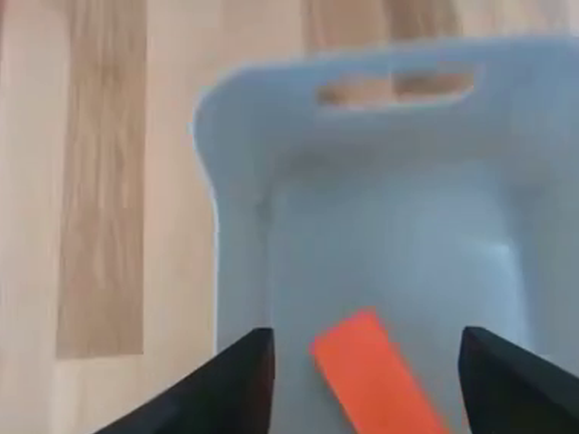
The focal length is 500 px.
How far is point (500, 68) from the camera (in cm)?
15.7
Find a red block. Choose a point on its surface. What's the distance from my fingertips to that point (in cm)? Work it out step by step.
Where the fingertips would meet: at (369, 349), depth ≈ 10.9 cm
Red block: at (384, 393), depth ≈ 17.6 cm
Forward = object depth − fingertip depth = 17.6 − 10.9 = 6.7 cm
Right of the fingertips ≈ 1.2 cm
Down from the fingertips ≈ 2.7 cm
Total distance = √(forward² + right² + down²) = √(6.7² + 1.2² + 2.7²) = 7.3 cm
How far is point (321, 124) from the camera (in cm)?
18.7
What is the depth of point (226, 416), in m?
0.073
